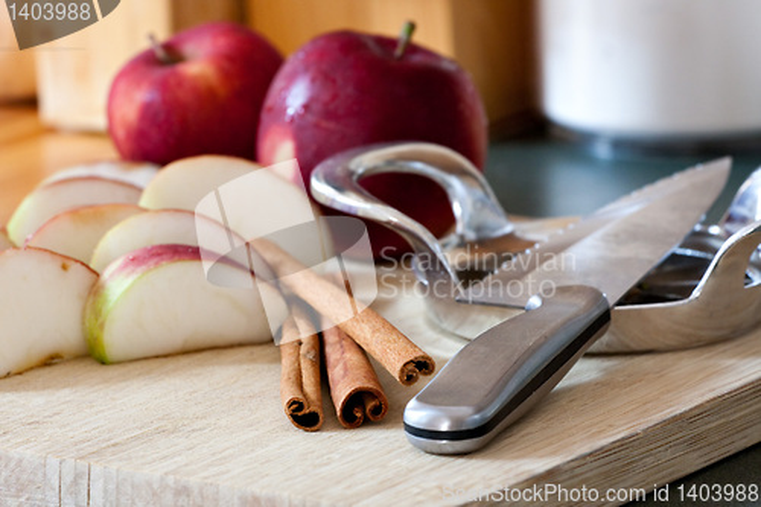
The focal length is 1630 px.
the cinnamon stick seen at (349,315) breadth (millimetres): 10
the apple slice seen at (172,306) size along longest axis (millimetres): 64
depth at the cinnamon stick seen at (349,315) (millimetres): 526
straight-line distance the apple slice seen at (172,306) to the knife seen at (553,314) (millimetres): 132
